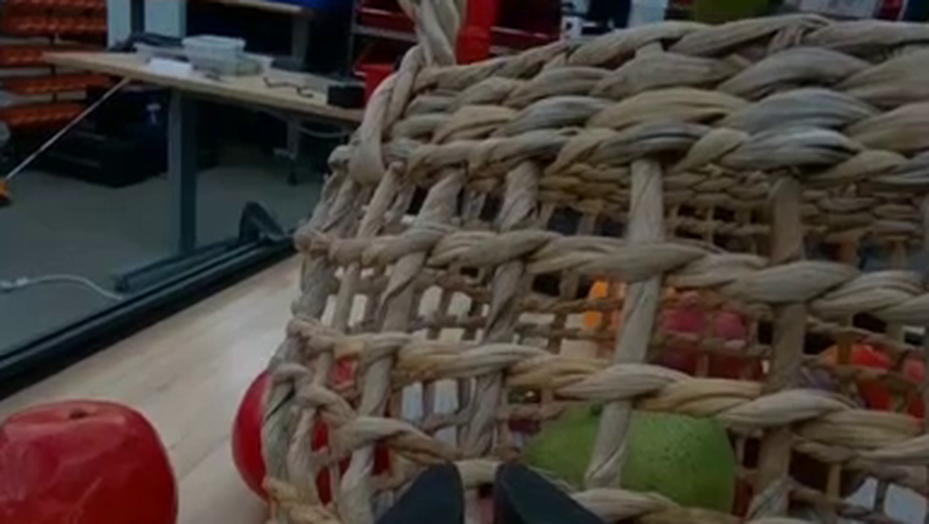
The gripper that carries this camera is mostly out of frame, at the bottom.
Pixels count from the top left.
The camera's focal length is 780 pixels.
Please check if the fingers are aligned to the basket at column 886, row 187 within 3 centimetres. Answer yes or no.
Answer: No
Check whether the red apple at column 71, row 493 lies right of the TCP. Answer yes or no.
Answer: No
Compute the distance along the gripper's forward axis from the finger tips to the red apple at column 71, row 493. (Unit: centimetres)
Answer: I'd say 15.4 centimetres.
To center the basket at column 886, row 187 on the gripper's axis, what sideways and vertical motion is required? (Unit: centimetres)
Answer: To center the basket at column 886, row 187 on the tool axis, the gripper moves 6.6 centimetres right and 4.0 centimetres up.
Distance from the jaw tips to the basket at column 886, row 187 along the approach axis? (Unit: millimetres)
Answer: Approx. 33 millimetres.
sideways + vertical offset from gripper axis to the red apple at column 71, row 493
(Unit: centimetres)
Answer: Move the gripper 13.7 centimetres left and 8.4 centimetres down.
